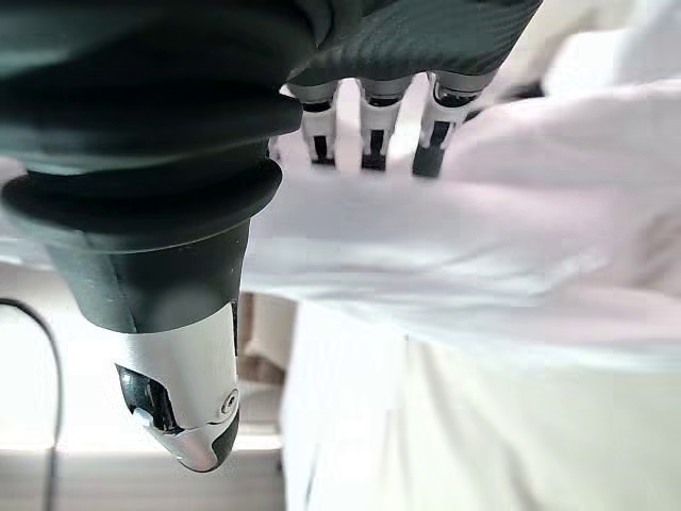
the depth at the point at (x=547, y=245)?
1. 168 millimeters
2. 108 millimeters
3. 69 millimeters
1
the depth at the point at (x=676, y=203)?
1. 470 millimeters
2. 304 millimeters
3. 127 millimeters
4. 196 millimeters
4
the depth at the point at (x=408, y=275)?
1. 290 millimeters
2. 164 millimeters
2
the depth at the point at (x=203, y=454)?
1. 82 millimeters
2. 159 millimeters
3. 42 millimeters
1
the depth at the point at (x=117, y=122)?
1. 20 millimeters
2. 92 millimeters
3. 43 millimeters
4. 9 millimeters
3
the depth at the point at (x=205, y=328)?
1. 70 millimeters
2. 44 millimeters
1
